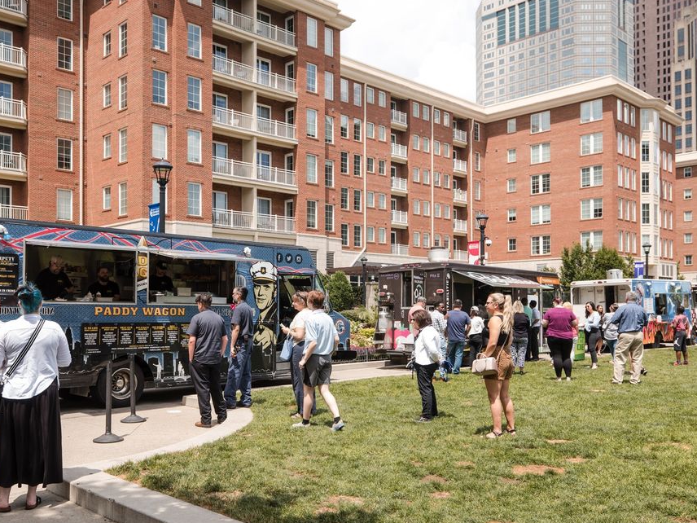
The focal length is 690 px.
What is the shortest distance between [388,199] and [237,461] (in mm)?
48489

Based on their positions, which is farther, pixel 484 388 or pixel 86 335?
pixel 484 388

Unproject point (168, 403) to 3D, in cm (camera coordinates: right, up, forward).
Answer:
(-337, -266, 1283)

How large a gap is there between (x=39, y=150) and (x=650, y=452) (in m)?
34.7

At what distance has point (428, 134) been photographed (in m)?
59.6

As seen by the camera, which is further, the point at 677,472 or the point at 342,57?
the point at 342,57

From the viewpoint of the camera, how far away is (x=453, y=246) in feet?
204

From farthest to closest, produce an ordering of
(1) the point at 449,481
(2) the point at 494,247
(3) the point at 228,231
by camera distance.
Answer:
(2) the point at 494,247, (3) the point at 228,231, (1) the point at 449,481

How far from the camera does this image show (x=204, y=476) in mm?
6919

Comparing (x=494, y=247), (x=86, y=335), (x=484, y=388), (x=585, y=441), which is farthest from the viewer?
(x=494, y=247)

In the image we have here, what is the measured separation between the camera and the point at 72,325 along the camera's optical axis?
11.6 m

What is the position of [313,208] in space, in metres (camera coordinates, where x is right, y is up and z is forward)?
(-2.21, 3.26, 42.94)

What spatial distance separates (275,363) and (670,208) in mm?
62641

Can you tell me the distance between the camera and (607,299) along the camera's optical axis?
30785mm

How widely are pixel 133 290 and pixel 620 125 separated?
55939 mm

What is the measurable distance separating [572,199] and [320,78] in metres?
27.6

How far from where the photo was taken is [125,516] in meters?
5.80

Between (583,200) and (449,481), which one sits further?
(583,200)

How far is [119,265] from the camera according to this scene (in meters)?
12.5

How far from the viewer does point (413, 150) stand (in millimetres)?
58000

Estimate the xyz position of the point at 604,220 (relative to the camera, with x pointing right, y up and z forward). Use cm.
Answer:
(2115, 340, 5812)

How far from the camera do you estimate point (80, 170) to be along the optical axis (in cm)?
3723

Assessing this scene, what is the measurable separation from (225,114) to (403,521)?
34.9 m
